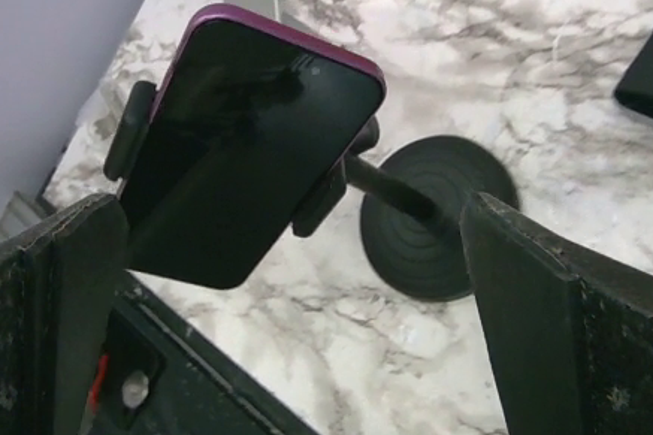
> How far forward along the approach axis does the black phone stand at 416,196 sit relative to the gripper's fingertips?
12.3 centimeters
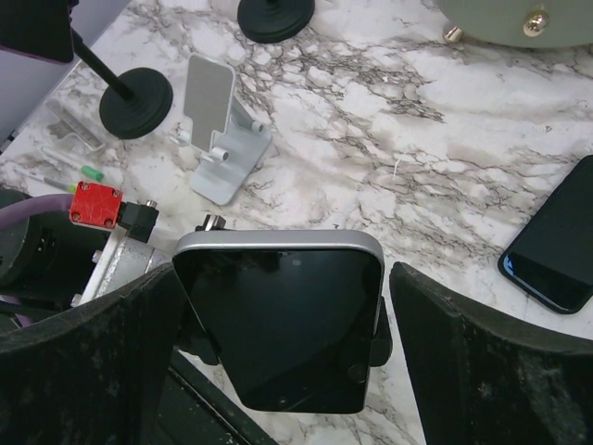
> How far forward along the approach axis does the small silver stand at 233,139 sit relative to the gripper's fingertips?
29.4 centimeters
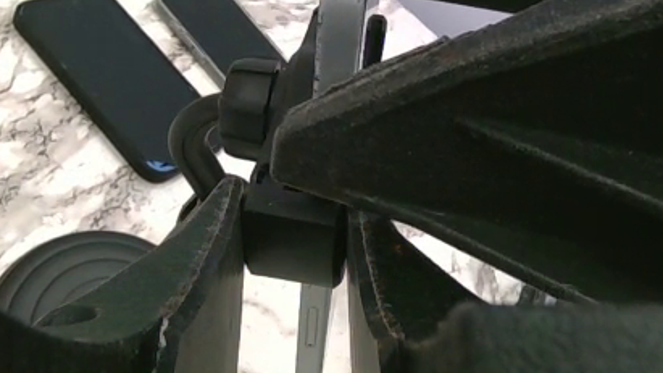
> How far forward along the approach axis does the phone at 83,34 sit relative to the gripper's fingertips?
22.8 centimeters
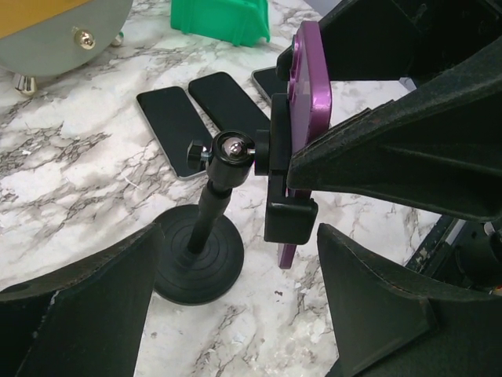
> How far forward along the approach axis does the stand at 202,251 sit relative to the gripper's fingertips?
8.1 centimeters
